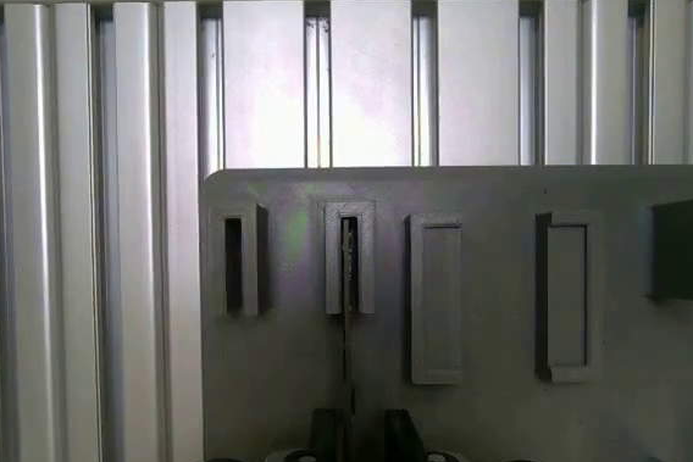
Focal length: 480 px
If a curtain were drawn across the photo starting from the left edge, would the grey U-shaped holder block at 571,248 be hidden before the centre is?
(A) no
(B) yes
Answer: A
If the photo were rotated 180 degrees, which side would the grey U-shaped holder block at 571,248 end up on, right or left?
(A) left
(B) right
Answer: A
